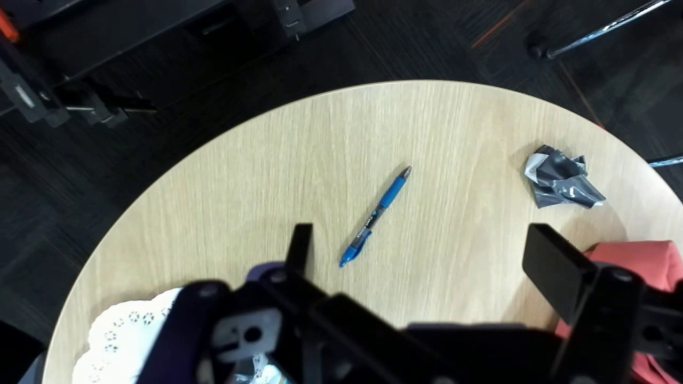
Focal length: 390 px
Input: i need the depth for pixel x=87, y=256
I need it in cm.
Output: approx. 114.2 cm
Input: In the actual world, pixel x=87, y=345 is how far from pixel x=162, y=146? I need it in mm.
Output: approx. 752 mm
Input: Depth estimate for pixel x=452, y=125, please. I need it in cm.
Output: approx. 44.0 cm
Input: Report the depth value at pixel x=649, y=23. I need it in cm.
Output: approx. 122.0 cm
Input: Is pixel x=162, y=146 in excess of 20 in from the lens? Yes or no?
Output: yes
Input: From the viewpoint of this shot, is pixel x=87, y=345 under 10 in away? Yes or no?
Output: no
